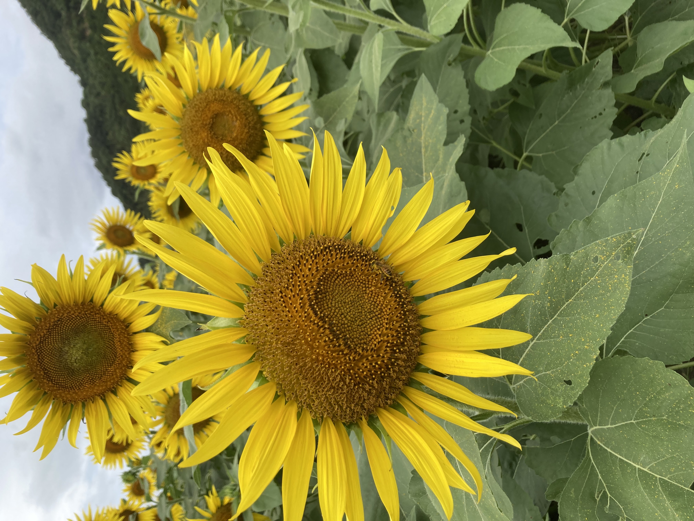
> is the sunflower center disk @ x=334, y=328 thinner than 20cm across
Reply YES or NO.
YES
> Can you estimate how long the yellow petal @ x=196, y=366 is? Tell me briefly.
The physical length of the yellow petal @ x=196, y=366 comes to roughly 8.5cm.
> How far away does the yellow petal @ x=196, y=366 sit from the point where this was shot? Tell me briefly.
From the viewpoint of this photo, the yellow petal @ x=196, y=366 is 35.7cm away.
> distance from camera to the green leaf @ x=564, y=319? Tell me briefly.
The distance from the camera to the green leaf @ x=564, y=319 is 36.3cm.
